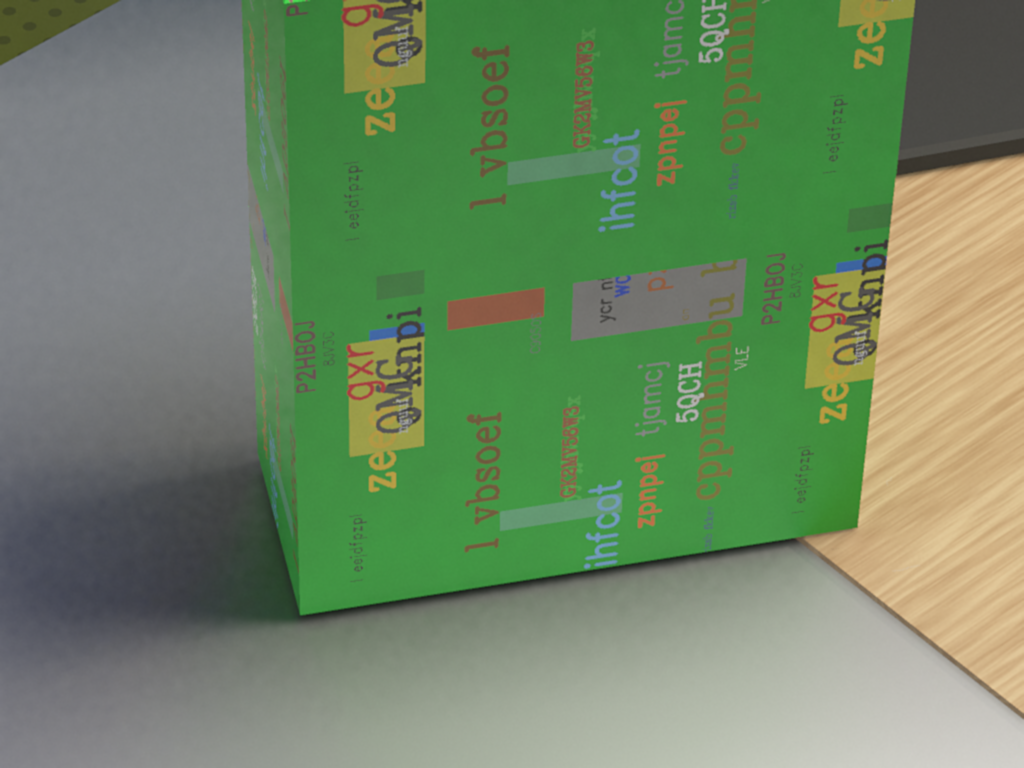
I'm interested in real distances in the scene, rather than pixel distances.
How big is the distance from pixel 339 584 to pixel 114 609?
62mm

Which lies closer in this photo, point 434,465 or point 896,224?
point 434,465

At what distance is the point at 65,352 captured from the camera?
46.25 inches

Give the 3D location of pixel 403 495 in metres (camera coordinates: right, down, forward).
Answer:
(-0.028, 0.029, 1.076)

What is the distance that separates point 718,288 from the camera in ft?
3.45

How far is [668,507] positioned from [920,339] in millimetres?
118

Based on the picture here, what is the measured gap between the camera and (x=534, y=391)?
1061mm

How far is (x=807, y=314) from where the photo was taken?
3.492 feet

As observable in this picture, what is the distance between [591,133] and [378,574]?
6.06 inches

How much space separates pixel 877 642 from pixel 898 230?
16.3 centimetres

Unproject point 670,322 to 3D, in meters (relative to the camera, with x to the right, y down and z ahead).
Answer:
(0.041, -0.016, 1.055)

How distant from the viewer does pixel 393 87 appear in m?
0.98

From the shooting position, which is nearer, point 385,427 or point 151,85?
point 385,427

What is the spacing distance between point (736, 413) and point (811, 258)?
5.5 cm

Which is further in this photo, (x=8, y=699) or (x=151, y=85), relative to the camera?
(x=151, y=85)

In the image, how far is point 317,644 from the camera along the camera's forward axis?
3.594 feet

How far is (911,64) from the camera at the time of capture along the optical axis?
1.25 meters

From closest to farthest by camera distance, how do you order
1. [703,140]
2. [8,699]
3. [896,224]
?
[703,140]
[8,699]
[896,224]

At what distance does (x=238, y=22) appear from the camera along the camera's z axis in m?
1.28

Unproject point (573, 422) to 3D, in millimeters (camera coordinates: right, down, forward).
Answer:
(16, 10, 1072)

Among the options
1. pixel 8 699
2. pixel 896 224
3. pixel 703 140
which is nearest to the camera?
pixel 703 140

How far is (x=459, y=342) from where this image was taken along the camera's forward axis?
1.04 meters

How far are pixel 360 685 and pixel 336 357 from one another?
0.325ft
